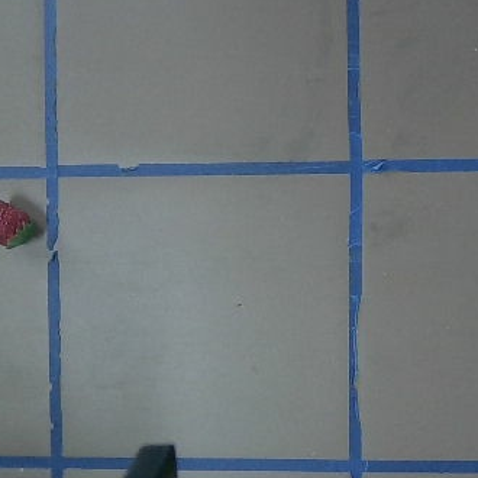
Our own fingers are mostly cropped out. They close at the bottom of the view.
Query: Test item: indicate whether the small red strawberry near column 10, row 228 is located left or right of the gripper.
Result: Left.
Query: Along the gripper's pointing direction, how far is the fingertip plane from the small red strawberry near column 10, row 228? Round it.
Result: 36 centimetres.
